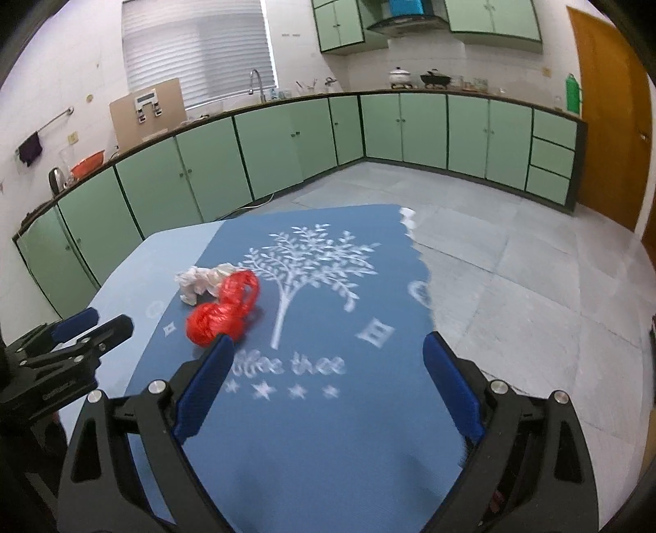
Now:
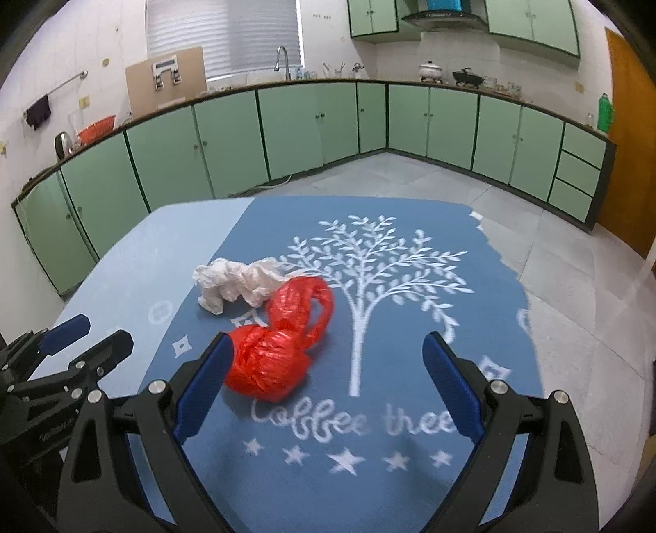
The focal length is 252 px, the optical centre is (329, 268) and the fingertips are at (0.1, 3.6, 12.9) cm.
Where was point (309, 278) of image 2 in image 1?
[243, 271]
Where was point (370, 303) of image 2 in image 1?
[295, 288]
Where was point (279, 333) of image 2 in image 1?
[222, 306]
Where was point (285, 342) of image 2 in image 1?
[225, 310]
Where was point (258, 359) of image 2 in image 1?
[209, 321]
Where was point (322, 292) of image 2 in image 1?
[251, 280]
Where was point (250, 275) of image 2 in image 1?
[212, 275]
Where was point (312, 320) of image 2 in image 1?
[245, 298]
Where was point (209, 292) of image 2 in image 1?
[186, 290]
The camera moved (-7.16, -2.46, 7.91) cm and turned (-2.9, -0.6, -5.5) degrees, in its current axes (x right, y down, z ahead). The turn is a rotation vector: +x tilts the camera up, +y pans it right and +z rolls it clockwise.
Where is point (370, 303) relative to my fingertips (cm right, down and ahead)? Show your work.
Match in image 1: (295, 288)
Lens distortion: small
Without the rotation = (295, 288) rotated by (2.9, 0.6, 5.5) degrees = (297, 272)
Disparity in x = 297 - 370 = -73 px
Pixels from centre = 297 - 329 = -32 px
Depth = (focal length · move right - pixels from centre · move ahead) / disparity = (252 · (-7.16) - (-32) · 7.91) / (-73) = (-1804.32 - (-253.12)) / (-73) = -1551.2 / (-73) = 21.2 cm
Right of the camera = (x - centre x) · depth / focal length = (370 - 329) · 21.2 / 252 = 3.4 cm
Down from the camera = (y - centre y) · depth / focal length = (303 - 268) · 21.2 / 252 = 2.9 cm
Offset = (right, down, depth) - fingertips = (3.4, 2.9, 21.2) - (0.1, 3.6, 12.9) = (3.3, -0.7, 8.3) cm
Between the fingers? no
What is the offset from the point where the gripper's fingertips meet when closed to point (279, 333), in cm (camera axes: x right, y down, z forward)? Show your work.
Match in image 1: (222, 306)
Lens distortion: too large to triangulate
Depth by eye ≈ 14.5 cm
Right of the camera ≈ -3.0 cm
Down from the camera ≈ 3.9 cm
Offset = (right, down, depth) - fingertips = (-3.0, 3.9, 14.5) - (0.1, 3.6, 12.9) = (-3.1, 0.3, 1.6) cm
Between the fingers? maybe
